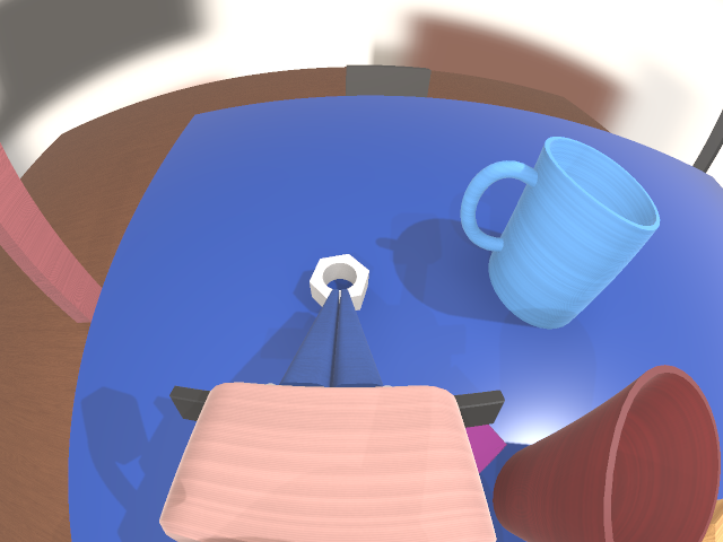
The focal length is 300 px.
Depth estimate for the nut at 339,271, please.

19.2 cm

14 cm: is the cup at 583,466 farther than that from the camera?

no

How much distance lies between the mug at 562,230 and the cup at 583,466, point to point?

11.3 cm

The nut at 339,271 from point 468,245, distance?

10.4 cm

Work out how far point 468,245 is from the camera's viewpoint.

22.3 cm

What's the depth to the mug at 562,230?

12.9 cm

